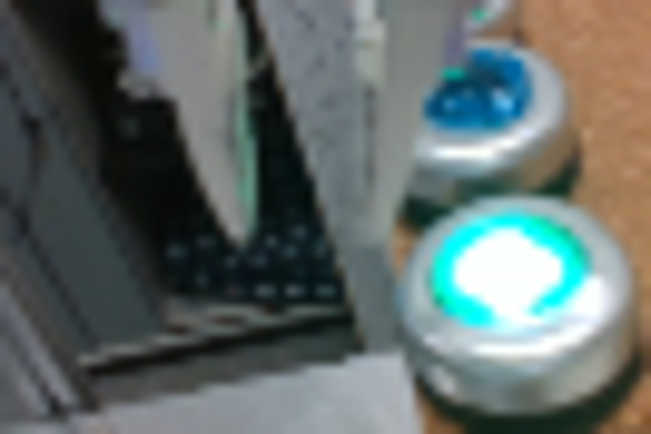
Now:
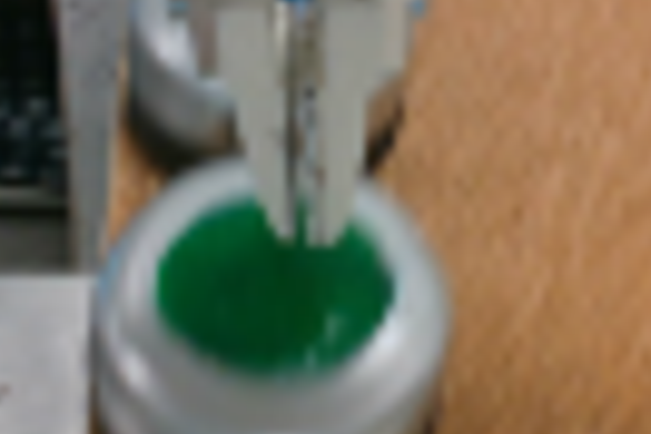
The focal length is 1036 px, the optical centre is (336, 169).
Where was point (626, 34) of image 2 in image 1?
out of view
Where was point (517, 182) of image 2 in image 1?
out of view
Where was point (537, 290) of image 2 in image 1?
out of view
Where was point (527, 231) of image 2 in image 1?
out of view
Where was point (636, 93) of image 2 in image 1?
out of view
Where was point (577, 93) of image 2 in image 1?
out of view
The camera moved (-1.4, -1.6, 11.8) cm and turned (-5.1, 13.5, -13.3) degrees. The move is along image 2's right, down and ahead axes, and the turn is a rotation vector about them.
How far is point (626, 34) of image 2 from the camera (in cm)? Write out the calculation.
In image 1: out of view, so can't triangulate
Depth by eye ≈ 31.1 cm
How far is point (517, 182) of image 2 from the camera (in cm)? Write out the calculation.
In image 1: out of view, so can't triangulate
Depth by eye ≈ 26.7 cm
